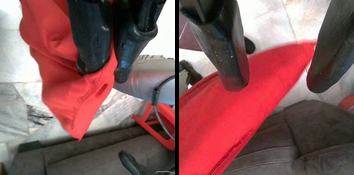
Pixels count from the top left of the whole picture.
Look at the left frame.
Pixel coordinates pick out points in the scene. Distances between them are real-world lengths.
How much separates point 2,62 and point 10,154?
67.7 centimetres

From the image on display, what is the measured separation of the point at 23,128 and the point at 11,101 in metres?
0.22

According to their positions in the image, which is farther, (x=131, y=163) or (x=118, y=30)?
(x=131, y=163)

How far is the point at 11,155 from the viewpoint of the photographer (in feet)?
3.39

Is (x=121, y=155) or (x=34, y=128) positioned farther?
(x=34, y=128)

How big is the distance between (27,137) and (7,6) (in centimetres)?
78.6

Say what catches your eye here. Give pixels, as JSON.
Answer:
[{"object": "red stool", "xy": [170, 124]}]

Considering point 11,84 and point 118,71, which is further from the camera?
point 11,84

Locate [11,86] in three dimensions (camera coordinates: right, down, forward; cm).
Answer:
(-41.0, -0.5, 79.7)

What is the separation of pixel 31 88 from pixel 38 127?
1.000 feet

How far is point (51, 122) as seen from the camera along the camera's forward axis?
1016mm

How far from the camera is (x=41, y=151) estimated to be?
968mm

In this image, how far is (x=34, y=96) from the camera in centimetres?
87.3

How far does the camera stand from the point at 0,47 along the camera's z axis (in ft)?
2.23

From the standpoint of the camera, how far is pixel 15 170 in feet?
2.80

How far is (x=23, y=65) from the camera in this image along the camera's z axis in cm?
75.9

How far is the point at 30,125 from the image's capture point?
37.95 inches

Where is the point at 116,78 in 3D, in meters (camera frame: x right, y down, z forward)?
(0.016, -0.005, 0.079)
